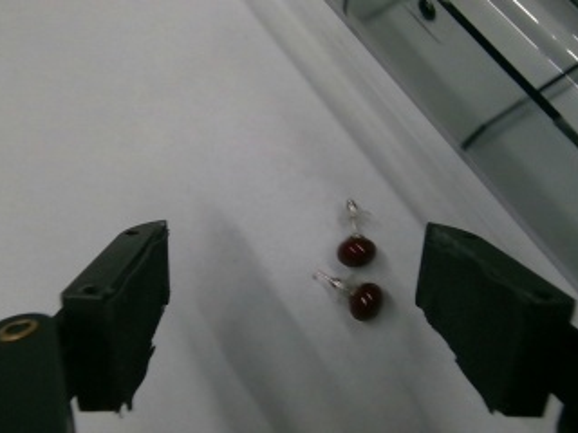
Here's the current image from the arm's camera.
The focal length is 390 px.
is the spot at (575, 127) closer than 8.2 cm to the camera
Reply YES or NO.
NO
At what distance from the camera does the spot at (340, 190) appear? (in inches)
5.1 in
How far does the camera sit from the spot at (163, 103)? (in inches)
5.4 in
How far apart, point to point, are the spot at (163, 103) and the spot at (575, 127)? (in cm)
13.5 cm
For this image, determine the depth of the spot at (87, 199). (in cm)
12.9 cm
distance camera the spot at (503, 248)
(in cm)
12.3 cm
